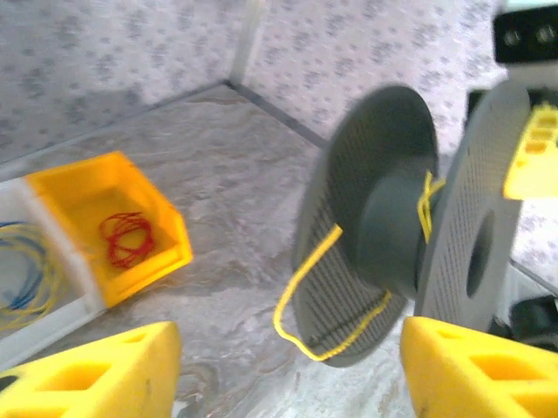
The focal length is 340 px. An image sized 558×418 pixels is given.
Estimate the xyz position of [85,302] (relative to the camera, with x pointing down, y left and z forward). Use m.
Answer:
(0.100, 0.212, 0.365)

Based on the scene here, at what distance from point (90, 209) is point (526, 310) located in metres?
0.634

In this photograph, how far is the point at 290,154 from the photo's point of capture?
2.452 feet

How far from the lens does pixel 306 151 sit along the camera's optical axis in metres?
0.778

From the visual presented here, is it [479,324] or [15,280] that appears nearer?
[479,324]

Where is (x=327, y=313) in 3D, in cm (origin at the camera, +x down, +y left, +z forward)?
(6.2, -2.6, 20.3)

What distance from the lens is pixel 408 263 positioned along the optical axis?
0.198 m

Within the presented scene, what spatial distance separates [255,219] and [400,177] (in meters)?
0.382

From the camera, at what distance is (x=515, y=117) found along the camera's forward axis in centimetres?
18.8

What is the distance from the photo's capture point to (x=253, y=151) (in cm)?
70.9

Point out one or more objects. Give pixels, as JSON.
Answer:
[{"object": "slack yellow cord", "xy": [304, 268]}]

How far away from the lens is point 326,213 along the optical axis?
7.25 inches

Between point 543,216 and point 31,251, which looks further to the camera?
point 543,216

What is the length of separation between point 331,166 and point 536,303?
469 millimetres

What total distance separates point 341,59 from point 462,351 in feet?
2.543

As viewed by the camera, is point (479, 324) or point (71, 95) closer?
point (479, 324)

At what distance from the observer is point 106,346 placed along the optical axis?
0.076 meters

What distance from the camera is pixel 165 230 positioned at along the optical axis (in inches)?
18.27
